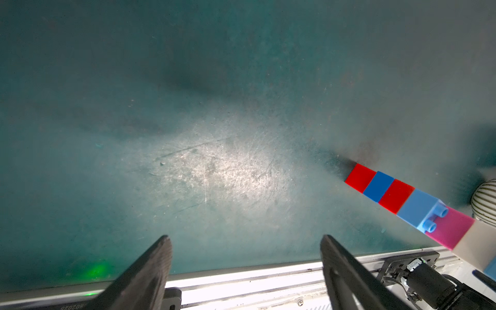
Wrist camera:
Q: How far should the end effector advance along its axis to be level with the red block near [360, 177]?
A: about 12.7 centimeters
Q: Before grasping the red block near [360, 177], does the gripper need to go left? (Y/N)
A: N
